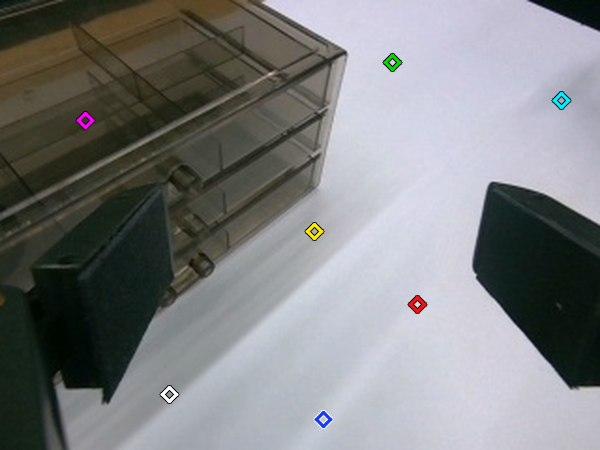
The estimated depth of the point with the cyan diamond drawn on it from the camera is 15.5in.
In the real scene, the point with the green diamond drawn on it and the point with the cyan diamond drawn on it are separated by 6.6in, point to point.
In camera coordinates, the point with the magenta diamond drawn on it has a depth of 9.6in.
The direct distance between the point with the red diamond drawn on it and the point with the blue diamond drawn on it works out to 3.5in.
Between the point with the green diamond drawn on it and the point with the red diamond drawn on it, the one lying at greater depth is the point with the green diamond drawn on it.
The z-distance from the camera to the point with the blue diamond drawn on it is 8.0in.
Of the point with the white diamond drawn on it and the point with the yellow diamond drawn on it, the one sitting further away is the point with the yellow diamond drawn on it.
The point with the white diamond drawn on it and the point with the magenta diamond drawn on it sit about 6.6in from each other.
